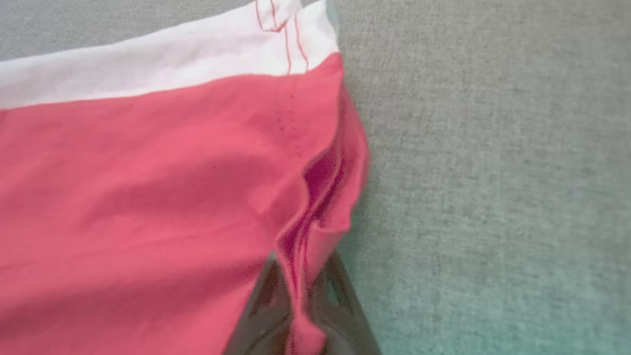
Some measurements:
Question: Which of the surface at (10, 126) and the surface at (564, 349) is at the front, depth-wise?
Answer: the surface at (564, 349)

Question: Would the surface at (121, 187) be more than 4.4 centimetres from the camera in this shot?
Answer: yes

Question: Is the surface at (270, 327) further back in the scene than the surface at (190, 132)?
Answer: no

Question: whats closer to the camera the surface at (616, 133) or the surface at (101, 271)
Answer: the surface at (101, 271)

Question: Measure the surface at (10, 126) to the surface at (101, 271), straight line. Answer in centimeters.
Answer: approximately 7.0 centimetres

